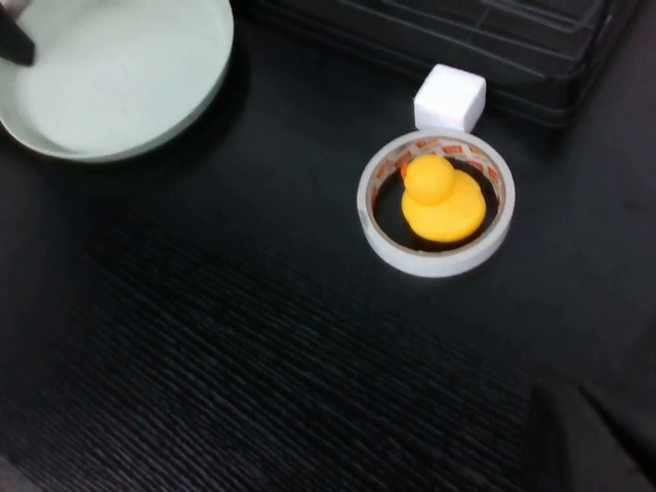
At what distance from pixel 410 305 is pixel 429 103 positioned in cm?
13.1

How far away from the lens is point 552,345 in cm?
34.9

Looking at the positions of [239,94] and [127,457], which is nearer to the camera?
[127,457]

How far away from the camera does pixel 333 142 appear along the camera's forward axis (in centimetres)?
42.8

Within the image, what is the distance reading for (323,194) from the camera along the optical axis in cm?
41.2

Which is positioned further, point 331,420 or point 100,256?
point 100,256

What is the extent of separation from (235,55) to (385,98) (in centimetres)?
12.4

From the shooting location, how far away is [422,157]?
14.36 inches

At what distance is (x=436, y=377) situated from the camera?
0.351 m

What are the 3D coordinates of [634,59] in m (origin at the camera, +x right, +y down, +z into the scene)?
(0.207, -0.134, 0.420)

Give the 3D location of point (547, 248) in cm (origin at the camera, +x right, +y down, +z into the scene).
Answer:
(13.2, -0.7, 37.3)

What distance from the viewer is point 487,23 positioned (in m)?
0.413

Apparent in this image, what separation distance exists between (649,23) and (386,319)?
0.280m

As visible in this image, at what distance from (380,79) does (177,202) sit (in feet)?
0.549

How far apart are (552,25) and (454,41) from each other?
0.060 metres

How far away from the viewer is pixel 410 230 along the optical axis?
15.33 inches

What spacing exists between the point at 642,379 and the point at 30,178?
1.371 ft

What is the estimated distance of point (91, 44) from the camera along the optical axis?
0.498 meters

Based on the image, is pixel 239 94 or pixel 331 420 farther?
pixel 239 94

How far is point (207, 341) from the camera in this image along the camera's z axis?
0.381m

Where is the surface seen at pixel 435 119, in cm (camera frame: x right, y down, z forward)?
(7.0, -9.0, 40.1)
